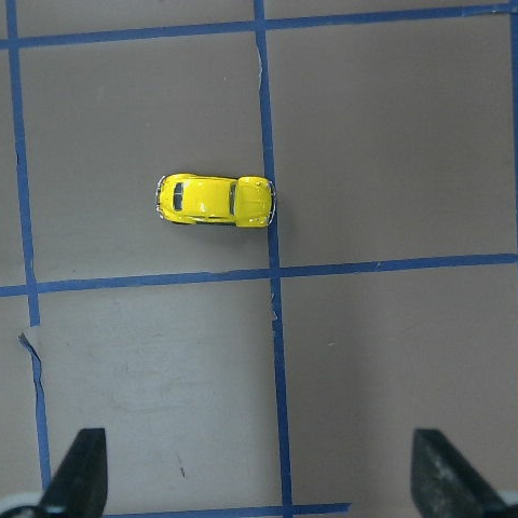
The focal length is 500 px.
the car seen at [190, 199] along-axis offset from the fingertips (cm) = 30.3
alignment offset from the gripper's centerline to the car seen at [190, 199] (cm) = left 3.6 and up 8.2
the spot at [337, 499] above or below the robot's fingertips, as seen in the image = below
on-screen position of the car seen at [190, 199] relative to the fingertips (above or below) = above
